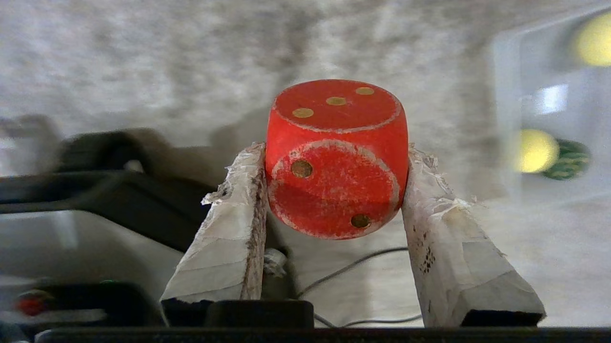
How wide does the hand have to open to take the tennis ball? I need it in cm. A rough figure will do.
Answer:
6
Find the distance between the tennis ball and the camera. I need it in cm. A rough figure will do.
Answer:
44
Find the depth of the dark green die. I need it in cm. A rough figure will do.
Answer:
45
